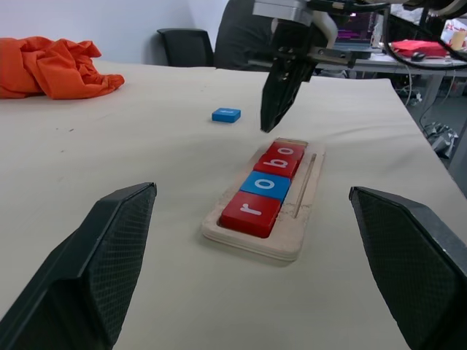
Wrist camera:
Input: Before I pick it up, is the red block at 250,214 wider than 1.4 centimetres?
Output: Yes
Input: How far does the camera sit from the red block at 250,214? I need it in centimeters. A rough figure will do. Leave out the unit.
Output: 17
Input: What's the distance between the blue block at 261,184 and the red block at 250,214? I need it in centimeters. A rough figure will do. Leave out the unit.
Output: 4
